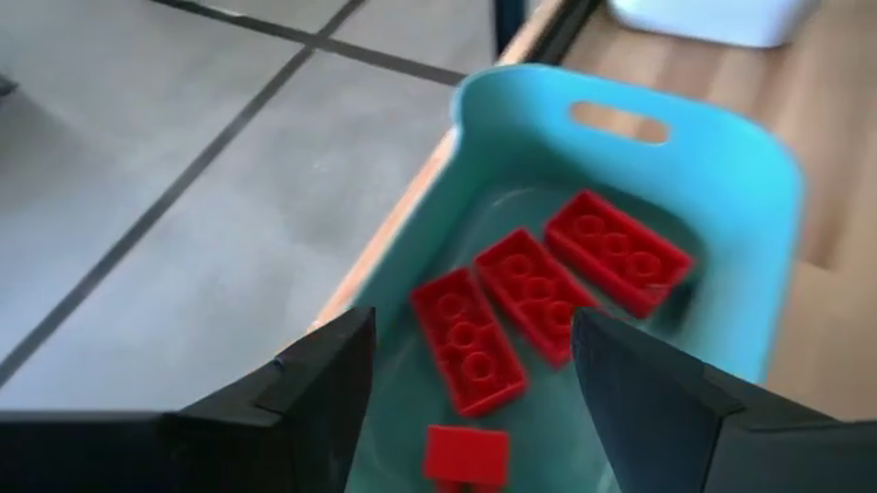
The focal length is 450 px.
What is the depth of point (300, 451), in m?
0.063
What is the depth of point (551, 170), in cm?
24.8
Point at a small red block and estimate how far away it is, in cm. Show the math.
Pixel: (466, 453)
Edge pixels: (424, 457), (508, 463)
Size in pixels = sqrt((508 - 424)^2 + (463 - 457)^2) = 84 px
True size: about 3.2 cm
Depth = focal length * true size / size in pixels = 450 * 3.2 / 84 = 17.1 cm
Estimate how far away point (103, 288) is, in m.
1.327
